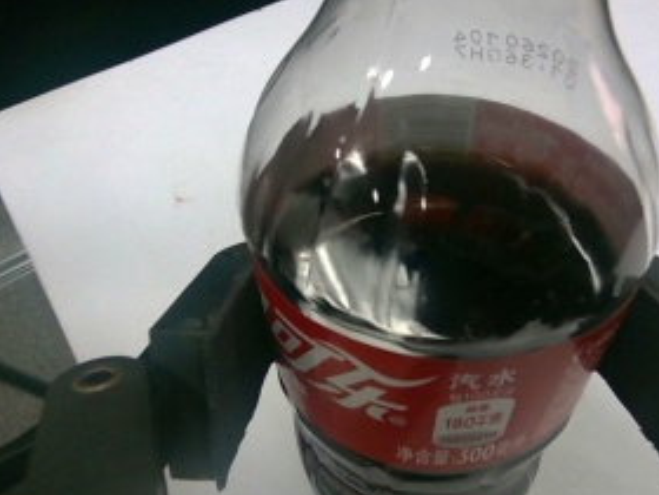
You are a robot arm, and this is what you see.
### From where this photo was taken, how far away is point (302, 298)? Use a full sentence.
Point (302, 298) has a depth from the camera of 7.0 centimeters.

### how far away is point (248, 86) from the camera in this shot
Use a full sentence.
Point (248, 86) has a depth from the camera of 38.9 centimeters.

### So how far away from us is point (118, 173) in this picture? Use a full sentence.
The z-distance from the camera to point (118, 173) is 34.1 centimeters.

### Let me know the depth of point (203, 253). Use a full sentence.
From the look of it, point (203, 253) is 28.1 centimeters from the camera.

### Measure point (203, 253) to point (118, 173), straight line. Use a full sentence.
The distance of point (203, 253) from point (118, 173) is about 10.3 centimeters.

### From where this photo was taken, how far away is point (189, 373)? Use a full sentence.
The estimated depth of point (189, 373) from the camera is 7.4 centimeters.

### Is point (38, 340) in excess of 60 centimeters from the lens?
yes

